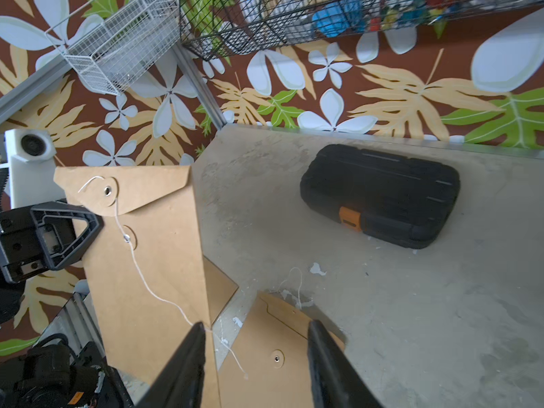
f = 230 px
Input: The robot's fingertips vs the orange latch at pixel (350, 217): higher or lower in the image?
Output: lower
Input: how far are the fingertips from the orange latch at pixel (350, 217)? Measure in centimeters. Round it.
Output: 36
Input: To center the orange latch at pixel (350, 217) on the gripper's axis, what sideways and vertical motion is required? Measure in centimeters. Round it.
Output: 17 to the right, 12 down
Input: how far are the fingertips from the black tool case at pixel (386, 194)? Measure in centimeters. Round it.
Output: 37
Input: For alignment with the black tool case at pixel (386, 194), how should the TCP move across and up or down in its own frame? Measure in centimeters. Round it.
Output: 22 to the right, 7 down
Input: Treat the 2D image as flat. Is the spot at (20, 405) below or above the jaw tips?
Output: below
